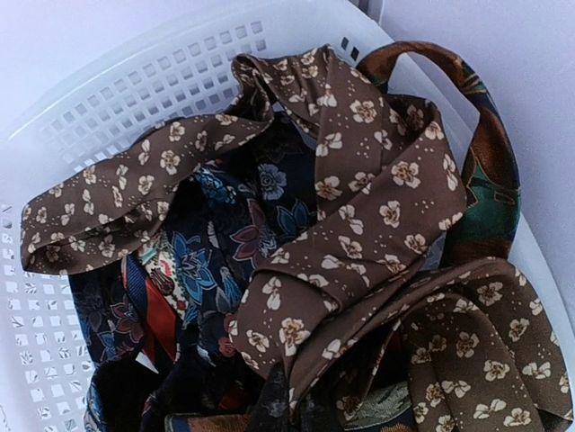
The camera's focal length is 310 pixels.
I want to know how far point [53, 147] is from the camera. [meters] ~0.159 meters
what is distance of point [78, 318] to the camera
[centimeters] ~15.6 centimeters
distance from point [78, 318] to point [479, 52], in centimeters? ~27.2 centimeters
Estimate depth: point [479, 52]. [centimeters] ~11.6 centimeters
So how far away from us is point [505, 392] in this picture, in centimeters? ~8.0 centimeters
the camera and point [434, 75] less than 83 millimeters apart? no
